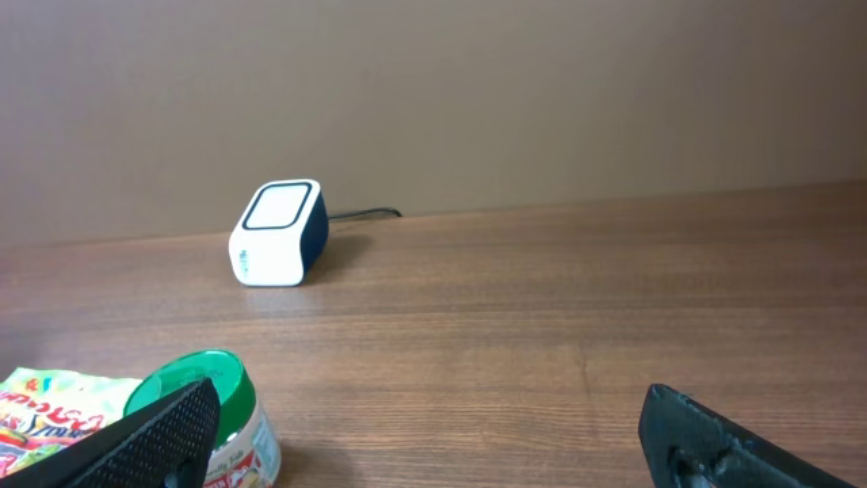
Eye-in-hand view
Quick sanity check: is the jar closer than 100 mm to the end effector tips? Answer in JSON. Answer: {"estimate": false}
